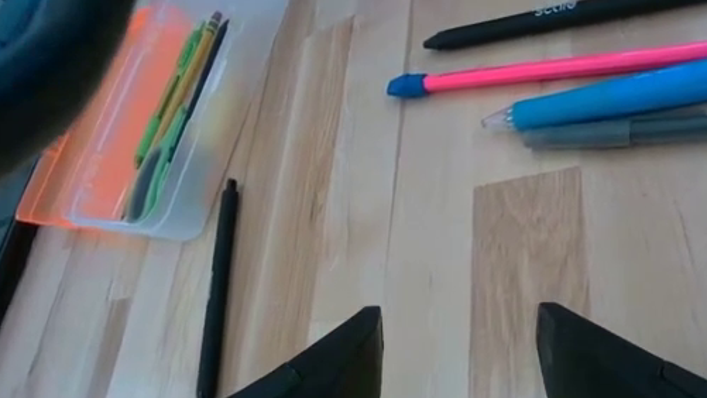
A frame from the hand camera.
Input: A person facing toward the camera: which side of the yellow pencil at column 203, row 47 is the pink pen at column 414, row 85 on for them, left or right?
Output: left
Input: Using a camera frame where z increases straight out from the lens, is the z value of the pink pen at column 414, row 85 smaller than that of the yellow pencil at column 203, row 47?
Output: yes
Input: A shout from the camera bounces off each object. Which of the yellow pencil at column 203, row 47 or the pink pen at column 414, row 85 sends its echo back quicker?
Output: the pink pen
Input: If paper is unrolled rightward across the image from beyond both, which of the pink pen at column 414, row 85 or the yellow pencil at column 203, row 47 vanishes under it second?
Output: the pink pen
